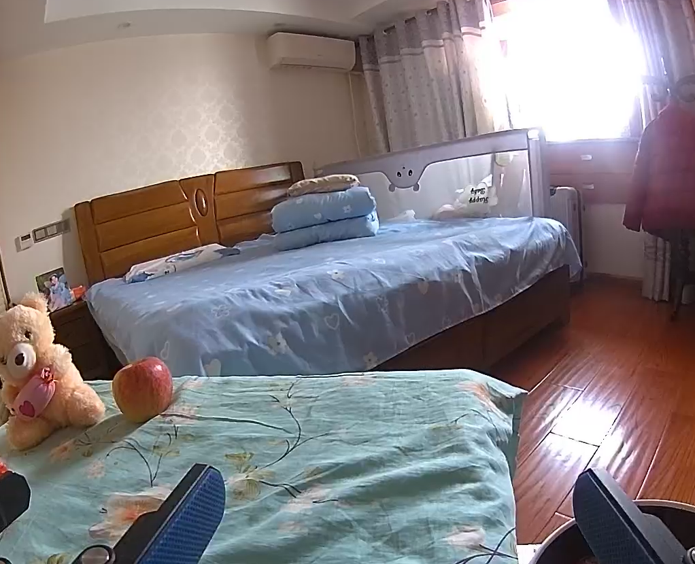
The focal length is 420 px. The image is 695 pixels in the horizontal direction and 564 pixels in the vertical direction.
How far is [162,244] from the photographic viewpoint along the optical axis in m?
2.590

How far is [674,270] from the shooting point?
6.092 ft

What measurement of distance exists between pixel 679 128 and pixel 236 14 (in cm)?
295.8

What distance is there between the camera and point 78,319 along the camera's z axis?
2.021 m

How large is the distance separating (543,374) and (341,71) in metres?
3.259

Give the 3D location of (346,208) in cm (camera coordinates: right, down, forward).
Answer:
(-0.9, -36.6, 208.0)

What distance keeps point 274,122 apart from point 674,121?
110.08 inches

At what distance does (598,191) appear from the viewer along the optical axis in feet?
7.562

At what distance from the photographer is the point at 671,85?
1.580 meters

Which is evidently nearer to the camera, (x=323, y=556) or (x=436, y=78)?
(x=323, y=556)

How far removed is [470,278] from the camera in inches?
49.46

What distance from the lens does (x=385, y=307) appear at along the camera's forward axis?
1.034 meters

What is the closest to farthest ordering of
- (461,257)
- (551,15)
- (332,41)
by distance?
(461,257)
(551,15)
(332,41)

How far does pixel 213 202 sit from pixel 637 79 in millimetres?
2851

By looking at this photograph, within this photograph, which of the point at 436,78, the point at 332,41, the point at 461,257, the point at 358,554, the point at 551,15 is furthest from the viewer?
the point at 332,41

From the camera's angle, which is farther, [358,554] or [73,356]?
[73,356]

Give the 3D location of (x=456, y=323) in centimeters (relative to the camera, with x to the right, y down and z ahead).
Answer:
(32.3, 11.9, 121.2)

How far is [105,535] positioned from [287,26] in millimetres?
3600

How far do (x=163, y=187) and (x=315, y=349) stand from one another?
224.9 centimetres

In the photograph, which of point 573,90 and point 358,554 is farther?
point 573,90

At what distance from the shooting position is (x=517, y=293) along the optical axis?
1.449 meters

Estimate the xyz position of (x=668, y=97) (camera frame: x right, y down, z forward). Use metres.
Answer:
(1.657, -1.101, 1.617)

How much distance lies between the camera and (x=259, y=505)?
1.037 ft
